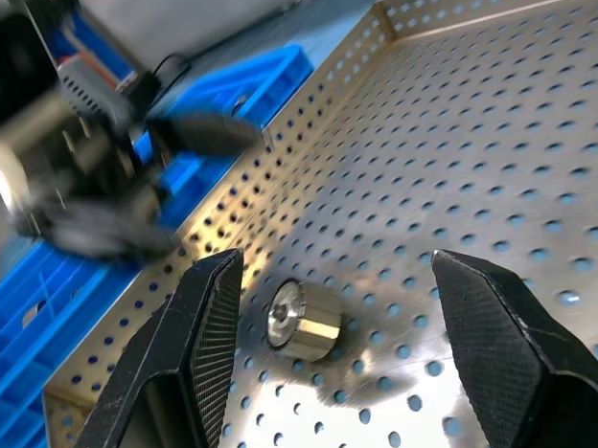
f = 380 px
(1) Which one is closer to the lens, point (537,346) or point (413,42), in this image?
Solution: Point (537,346).
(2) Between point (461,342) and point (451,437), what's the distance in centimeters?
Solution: About 6.5 centimetres.
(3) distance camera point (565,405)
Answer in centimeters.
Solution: About 5.9 centimetres.
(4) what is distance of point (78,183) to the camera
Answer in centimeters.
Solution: About 17.6 centimetres.
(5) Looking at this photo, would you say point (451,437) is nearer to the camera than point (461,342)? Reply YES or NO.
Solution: NO.
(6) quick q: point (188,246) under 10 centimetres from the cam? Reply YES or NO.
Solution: NO.
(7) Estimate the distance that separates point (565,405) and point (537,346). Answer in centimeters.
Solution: About 0.9 centimetres.
